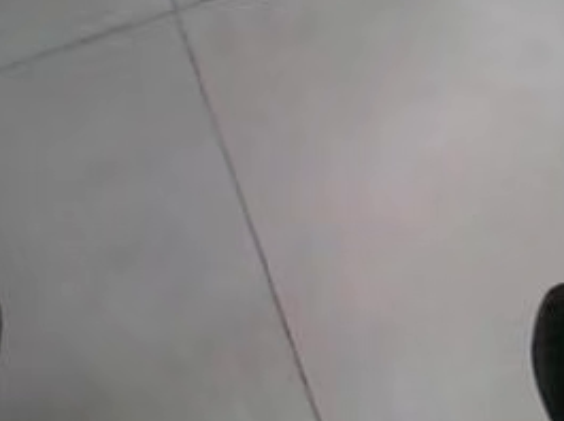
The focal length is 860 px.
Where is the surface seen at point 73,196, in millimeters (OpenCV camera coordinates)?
(-159, -10, 645)

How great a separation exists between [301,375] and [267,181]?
14.7cm

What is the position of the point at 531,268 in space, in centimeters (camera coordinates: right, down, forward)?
(18.7, 4.5, 67.2)

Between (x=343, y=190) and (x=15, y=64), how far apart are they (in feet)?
0.882

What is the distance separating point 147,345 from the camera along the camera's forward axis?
63.8 cm

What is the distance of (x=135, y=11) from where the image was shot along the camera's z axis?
2.192ft

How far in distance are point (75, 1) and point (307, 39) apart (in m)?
0.182

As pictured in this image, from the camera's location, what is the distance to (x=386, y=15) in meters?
0.681

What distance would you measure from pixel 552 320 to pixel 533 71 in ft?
2.029

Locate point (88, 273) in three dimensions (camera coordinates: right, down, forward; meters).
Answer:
(-0.146, 0.048, 0.639)

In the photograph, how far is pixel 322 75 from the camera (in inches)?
26.41

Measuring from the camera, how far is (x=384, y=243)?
0.662 metres

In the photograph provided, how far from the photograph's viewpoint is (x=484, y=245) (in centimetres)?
66.9

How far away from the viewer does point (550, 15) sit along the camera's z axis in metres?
0.693

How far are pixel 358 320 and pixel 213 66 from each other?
221 mm

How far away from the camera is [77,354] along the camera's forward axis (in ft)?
2.069

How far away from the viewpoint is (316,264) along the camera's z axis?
0.654m

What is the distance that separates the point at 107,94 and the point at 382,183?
220 mm
